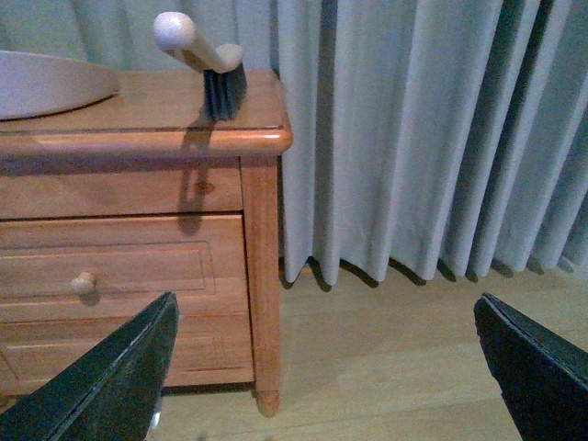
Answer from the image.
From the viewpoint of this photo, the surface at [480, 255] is 913 millimeters away.
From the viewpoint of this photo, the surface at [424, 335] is 821 millimeters away.
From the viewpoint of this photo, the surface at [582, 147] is 797 millimeters away.
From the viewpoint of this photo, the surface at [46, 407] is 62 millimeters away.
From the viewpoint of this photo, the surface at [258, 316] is 491 millimeters away.
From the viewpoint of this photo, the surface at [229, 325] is 500 millimeters away.
